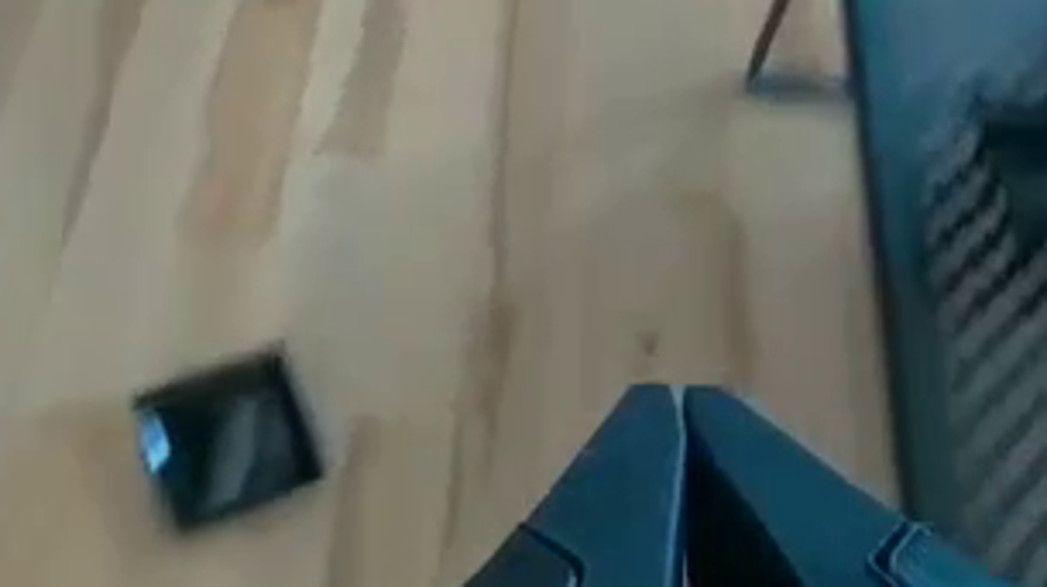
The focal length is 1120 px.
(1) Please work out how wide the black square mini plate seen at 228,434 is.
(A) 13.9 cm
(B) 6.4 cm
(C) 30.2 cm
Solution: (B)
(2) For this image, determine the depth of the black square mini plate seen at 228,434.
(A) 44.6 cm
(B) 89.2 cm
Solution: (A)
